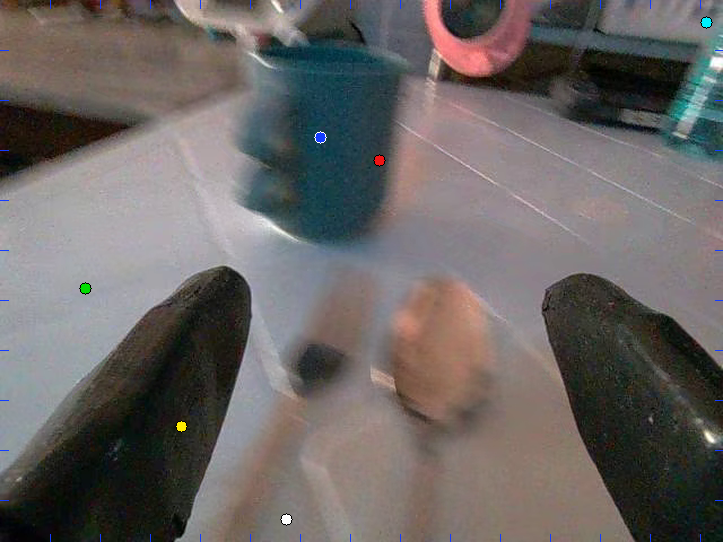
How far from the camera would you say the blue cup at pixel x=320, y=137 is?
around 0.20 meters
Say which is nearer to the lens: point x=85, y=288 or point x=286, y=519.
point x=286, y=519
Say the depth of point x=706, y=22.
around 0.52 meters
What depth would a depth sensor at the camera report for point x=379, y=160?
around 0.21 meters
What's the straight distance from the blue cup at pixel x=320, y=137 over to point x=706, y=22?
around 0.57 meters
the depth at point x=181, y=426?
around 0.07 meters
